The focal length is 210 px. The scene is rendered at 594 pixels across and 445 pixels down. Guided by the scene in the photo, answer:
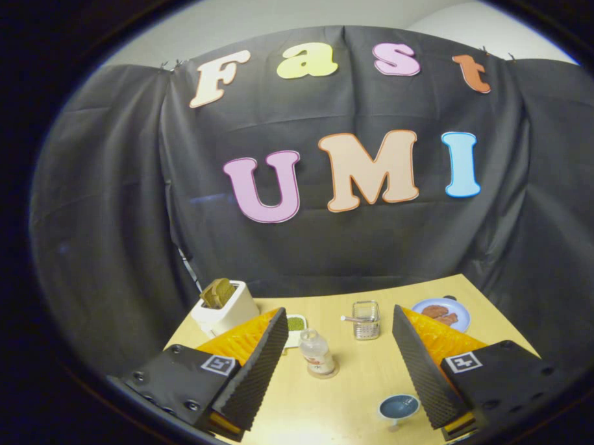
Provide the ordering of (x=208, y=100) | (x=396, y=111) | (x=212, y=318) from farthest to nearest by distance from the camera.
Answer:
(x=208, y=100) → (x=396, y=111) → (x=212, y=318)

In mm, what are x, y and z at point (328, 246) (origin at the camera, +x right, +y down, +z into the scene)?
(120, 104, 802)

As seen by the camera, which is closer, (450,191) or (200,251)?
(450,191)

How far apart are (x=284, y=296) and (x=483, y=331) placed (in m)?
0.81

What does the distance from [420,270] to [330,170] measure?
0.60 meters

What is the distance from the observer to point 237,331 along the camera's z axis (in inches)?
4.24

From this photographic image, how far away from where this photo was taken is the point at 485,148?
568 mm

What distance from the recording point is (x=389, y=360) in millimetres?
397

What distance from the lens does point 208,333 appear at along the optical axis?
0.48m

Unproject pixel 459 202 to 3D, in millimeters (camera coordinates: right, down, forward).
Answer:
(633, -102, 658)

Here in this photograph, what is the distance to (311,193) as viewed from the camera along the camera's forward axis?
0.75 meters

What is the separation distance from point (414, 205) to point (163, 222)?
1.06m

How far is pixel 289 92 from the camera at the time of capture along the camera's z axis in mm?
633

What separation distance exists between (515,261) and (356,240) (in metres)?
0.84

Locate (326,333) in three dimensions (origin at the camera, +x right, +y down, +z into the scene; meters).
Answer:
(0.071, 0.380, 0.550)

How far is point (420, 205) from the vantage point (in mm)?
698

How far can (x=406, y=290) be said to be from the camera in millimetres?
667

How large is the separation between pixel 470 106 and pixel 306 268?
42.07 inches

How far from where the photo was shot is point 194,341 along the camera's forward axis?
0.56m

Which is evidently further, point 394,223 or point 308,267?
point 308,267

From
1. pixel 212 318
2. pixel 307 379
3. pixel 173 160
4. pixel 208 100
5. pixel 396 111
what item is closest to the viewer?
pixel 307 379

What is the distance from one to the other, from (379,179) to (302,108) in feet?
1.32

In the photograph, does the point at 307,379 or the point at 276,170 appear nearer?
the point at 307,379
